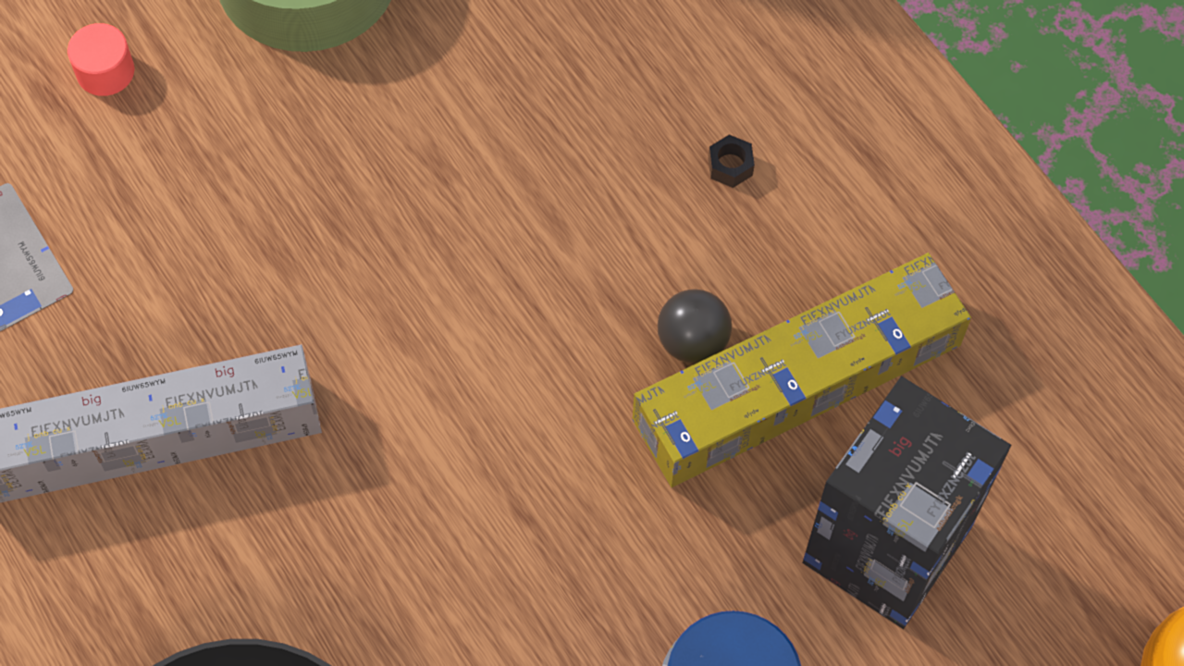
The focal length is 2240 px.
Estimate the distance that separates the ball at pixel (x=694, y=326) and the box at pixel (x=903, y=501).
Answer: around 0.19 m
Is the box at pixel (x=903, y=501) more distant from the camera than 3 m? Answer yes or no.
Answer: no
Estimate the camera's range to the ball at pixel (x=694, y=326).
Answer: around 1.26 m
How far is the nut at pixel (x=733, y=149) from me, looking through this camera?
Answer: around 1.35 m
